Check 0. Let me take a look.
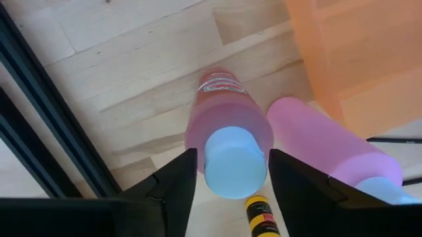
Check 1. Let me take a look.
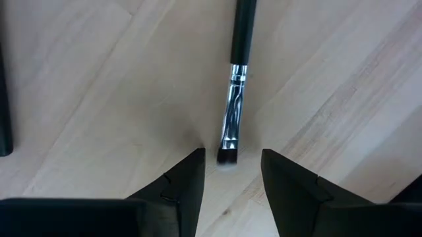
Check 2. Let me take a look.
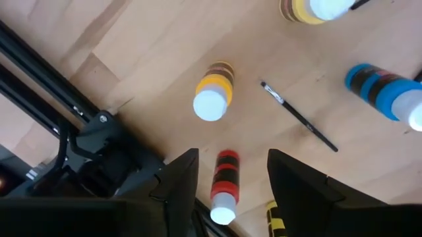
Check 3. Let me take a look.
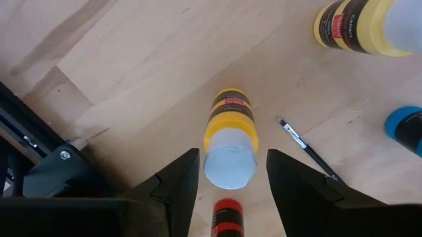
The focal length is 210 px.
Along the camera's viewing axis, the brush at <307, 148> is 20.4 centimeters out.
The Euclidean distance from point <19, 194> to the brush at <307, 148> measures 27.2 centimeters.
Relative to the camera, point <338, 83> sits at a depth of 18.2 centimeters.
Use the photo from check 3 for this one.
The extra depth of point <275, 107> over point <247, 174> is 8.9 centimeters.
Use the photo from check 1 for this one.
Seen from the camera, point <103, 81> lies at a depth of 9.1 centimeters.
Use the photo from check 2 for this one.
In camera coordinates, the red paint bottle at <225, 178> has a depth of 25.5 centimeters.
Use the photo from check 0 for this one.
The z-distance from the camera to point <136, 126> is 25.6 centimeters.
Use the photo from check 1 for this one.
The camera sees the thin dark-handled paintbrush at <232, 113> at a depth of 10.1 centimeters.
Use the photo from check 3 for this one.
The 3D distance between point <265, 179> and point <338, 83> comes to 11.7 centimeters.
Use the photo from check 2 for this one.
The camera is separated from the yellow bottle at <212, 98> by 16.8 centimeters.
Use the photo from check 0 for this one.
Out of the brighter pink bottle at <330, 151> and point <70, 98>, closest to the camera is the brighter pink bottle at <330, 151>.
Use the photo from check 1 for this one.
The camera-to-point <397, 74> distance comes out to 10.8 centimeters.
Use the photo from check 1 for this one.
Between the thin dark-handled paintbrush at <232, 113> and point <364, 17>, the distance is 7.4 centimeters.
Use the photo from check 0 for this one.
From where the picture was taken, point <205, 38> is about 22.3 centimeters away.
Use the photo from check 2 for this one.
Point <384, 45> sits 22.3 centimeters from the camera.
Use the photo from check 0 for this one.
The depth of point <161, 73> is 23.5 centimeters.
